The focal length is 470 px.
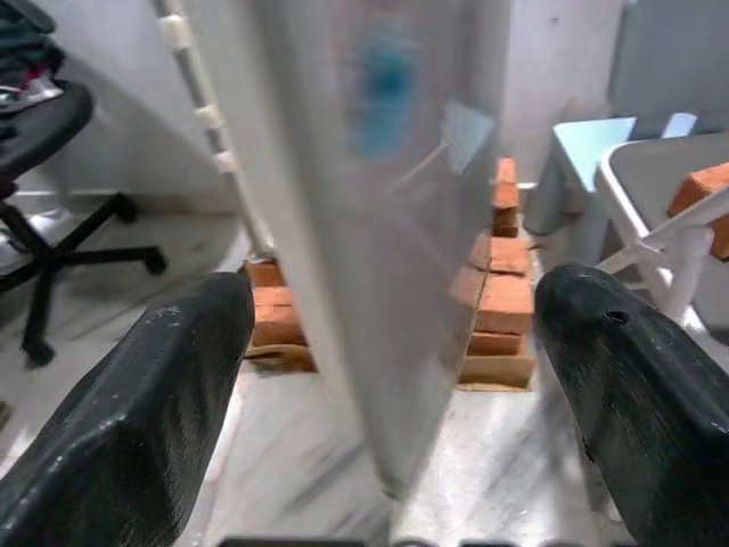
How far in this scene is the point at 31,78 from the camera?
945mm

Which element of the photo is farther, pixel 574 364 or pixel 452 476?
pixel 452 476

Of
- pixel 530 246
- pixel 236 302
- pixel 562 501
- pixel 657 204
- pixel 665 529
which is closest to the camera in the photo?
pixel 665 529

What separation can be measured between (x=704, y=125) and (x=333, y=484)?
0.820m

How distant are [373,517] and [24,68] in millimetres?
1096

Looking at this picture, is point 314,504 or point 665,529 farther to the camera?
point 314,504

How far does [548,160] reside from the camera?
1.007 m

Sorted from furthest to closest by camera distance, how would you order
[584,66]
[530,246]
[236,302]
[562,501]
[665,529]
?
[530,246]
[584,66]
[562,501]
[236,302]
[665,529]

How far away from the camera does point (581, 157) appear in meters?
0.856

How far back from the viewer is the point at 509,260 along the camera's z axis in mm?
857

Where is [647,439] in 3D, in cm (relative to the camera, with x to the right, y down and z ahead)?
(4.0, 2.3, 6.4)

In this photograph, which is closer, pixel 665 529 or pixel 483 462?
pixel 665 529

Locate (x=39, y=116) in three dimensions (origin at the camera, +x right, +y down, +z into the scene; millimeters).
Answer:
(-657, -319, 927)

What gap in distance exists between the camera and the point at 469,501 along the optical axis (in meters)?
0.757

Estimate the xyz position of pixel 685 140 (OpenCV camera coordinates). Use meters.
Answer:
(0.465, -0.194, 0.660)

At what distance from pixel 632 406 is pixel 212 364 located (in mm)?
66

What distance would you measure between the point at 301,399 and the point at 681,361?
907 mm

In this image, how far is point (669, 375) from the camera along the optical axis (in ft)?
0.201

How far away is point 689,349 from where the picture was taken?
0.064 meters

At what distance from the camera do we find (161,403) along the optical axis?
0.200 feet

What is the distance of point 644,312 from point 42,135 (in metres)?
1.116

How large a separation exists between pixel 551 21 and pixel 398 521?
0.950 meters

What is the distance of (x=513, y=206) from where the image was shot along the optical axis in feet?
3.104
